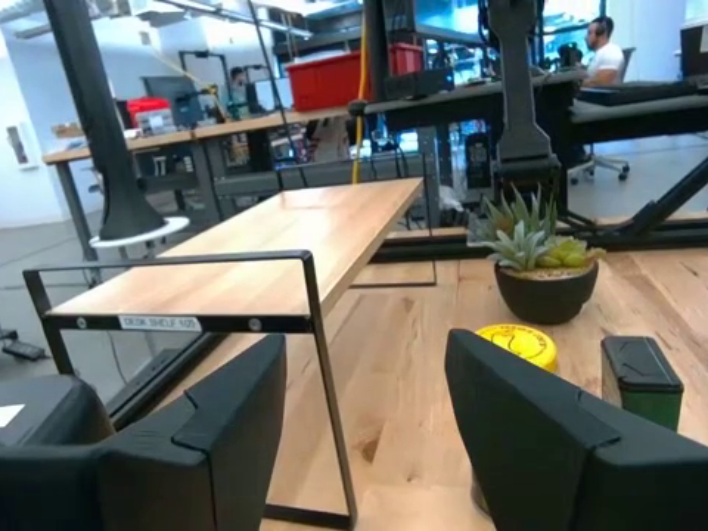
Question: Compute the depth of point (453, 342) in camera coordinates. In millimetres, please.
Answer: 103 mm

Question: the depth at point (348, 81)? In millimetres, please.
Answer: 2355 mm

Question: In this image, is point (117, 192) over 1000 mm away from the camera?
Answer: yes

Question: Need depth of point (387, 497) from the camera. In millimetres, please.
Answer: 318 mm

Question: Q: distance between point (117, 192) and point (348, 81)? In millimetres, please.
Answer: 1210 mm

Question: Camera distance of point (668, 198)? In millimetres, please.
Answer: 671 mm

